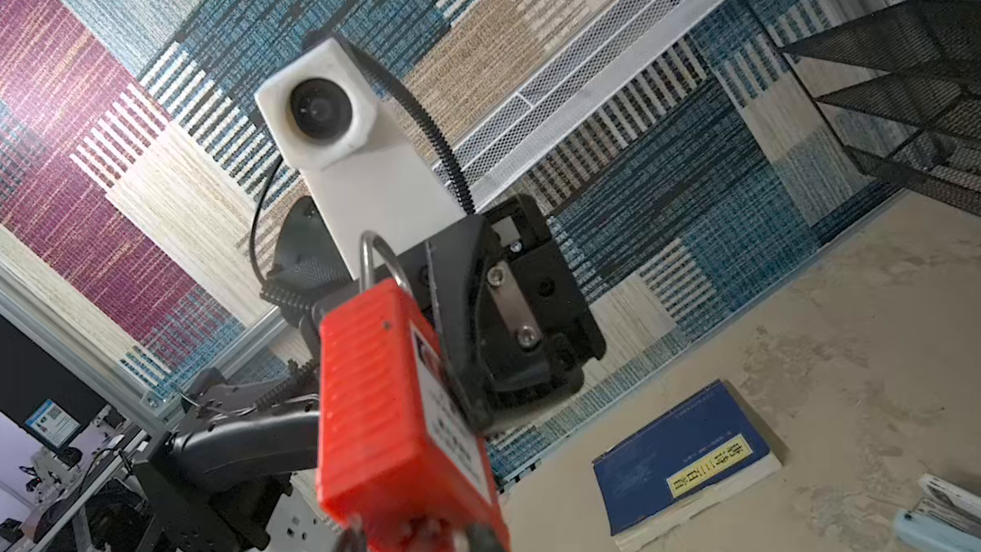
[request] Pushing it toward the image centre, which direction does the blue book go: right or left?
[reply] left
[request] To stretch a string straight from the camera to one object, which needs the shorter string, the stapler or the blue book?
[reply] the stapler
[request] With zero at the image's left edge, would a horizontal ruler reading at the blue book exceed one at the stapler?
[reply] no
